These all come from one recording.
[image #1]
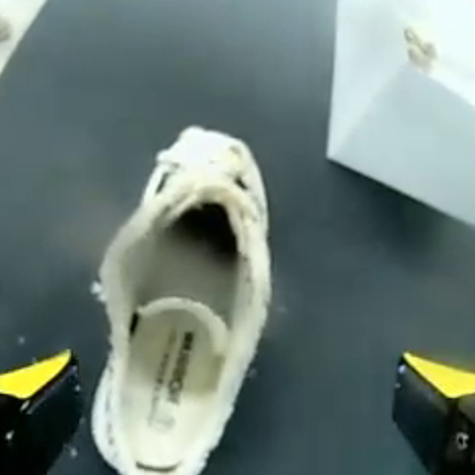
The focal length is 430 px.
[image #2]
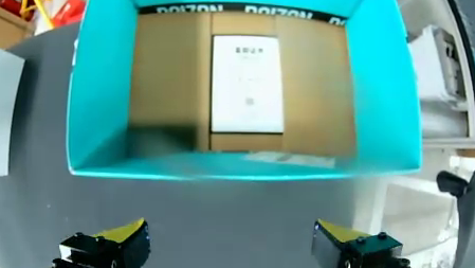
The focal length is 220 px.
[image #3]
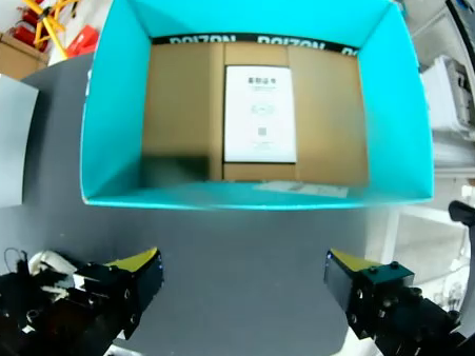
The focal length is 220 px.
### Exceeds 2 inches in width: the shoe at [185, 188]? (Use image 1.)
yes

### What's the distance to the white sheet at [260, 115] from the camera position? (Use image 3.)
13.6 inches

